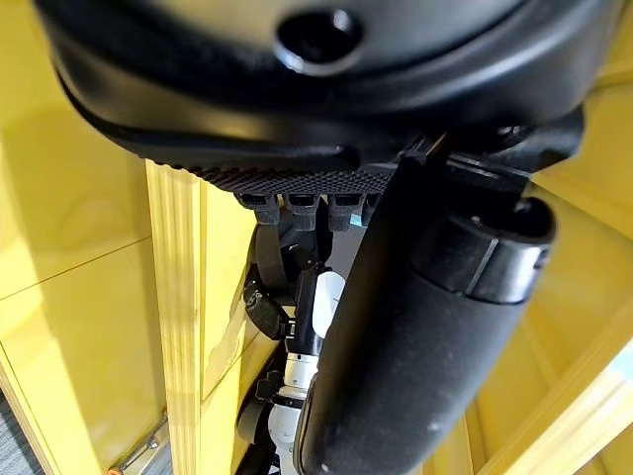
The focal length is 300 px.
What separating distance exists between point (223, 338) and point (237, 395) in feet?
0.522

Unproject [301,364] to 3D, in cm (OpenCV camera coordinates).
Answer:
(-3.5, 14.1, 36.8)

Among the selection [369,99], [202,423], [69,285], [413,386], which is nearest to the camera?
[369,99]

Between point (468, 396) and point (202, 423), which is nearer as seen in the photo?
point (468, 396)

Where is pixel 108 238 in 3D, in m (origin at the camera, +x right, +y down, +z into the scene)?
(-0.439, -0.021, 0.596)

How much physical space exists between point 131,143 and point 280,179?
0.124 ft

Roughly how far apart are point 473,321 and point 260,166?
2.23 inches

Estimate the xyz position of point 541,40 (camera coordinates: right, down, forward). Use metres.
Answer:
(0.028, -0.027, 0.039)

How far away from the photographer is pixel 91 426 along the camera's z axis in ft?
2.300

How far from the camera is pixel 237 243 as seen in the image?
0.360m

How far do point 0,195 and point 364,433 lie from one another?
0.591 meters

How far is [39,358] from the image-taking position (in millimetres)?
536

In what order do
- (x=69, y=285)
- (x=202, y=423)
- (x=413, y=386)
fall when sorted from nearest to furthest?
(x=413, y=386) < (x=202, y=423) < (x=69, y=285)

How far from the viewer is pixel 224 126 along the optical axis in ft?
0.180

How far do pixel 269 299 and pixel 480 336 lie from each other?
365mm

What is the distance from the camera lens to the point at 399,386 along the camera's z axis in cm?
7.2

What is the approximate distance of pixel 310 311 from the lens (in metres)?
0.366

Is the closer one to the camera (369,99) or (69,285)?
(369,99)

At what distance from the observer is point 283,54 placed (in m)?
0.045

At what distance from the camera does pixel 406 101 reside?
0.048 meters

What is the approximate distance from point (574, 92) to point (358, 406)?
0.080 meters

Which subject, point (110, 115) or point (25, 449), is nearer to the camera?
point (110, 115)

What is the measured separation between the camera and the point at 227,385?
450 mm
